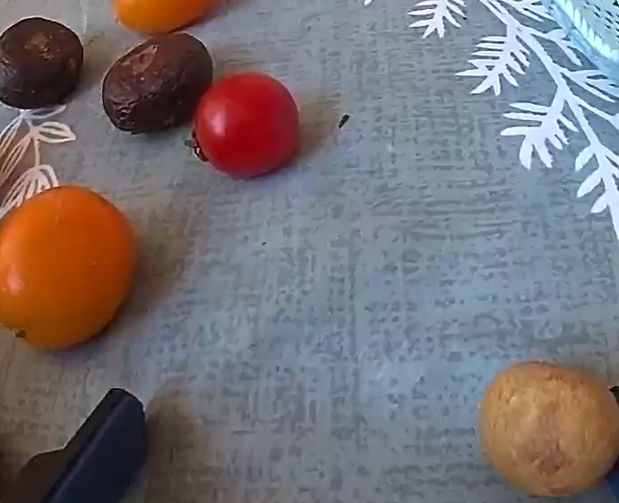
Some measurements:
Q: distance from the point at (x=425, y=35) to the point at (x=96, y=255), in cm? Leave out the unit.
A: 13.5
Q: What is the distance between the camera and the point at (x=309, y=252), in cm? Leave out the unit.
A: 13.8
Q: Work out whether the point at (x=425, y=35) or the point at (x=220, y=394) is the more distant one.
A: point at (x=425, y=35)
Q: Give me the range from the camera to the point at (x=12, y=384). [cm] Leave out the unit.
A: 12.7
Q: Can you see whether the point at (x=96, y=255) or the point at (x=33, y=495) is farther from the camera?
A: point at (x=96, y=255)
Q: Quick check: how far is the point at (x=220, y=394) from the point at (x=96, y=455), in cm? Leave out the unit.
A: 3.5
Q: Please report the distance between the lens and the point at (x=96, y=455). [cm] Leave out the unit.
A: 9.0
